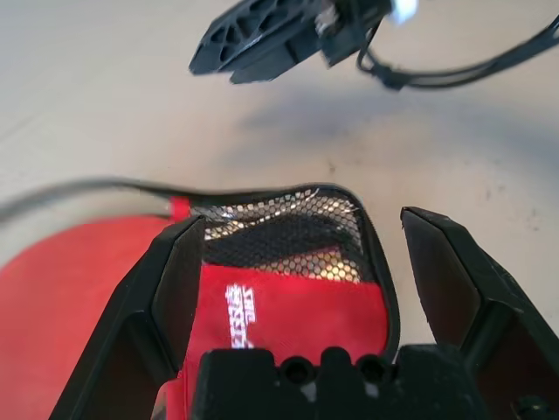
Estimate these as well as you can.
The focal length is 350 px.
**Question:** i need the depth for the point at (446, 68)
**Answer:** 35.2 centimeters.

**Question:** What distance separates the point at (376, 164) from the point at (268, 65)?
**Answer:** 11.3 centimeters.

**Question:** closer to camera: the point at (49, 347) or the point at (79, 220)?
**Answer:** The point at (49, 347).

